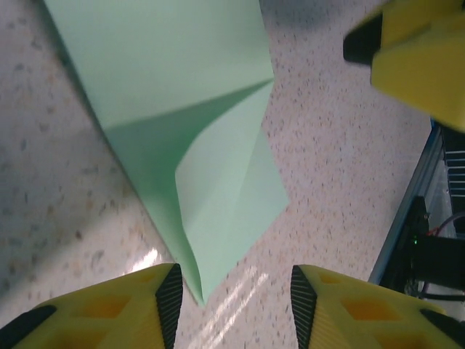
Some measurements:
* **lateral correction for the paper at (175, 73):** Left.
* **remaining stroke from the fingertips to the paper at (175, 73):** 8cm.
